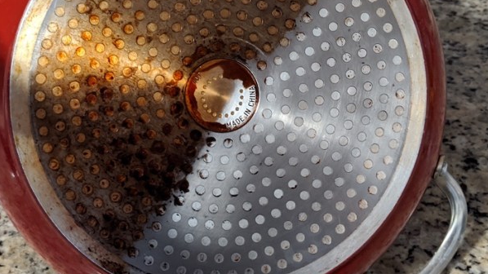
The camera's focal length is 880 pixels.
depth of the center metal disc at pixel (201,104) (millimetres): 492
